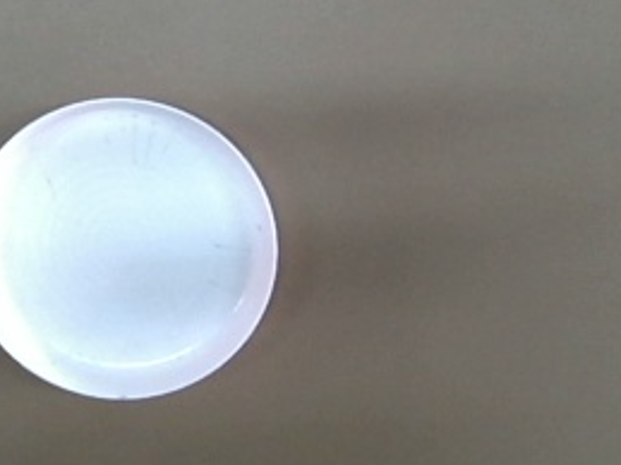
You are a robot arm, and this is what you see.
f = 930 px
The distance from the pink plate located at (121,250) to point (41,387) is 10.3 centimetres.
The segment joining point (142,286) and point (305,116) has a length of 14.3 centimetres.
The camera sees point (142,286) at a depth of 56.2 centimetres.
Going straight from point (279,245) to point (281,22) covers 13.4 centimetres.
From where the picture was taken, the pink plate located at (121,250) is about 55.5 centimetres away.
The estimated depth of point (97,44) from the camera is 52.3 centimetres.
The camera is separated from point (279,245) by 56.9 centimetres.
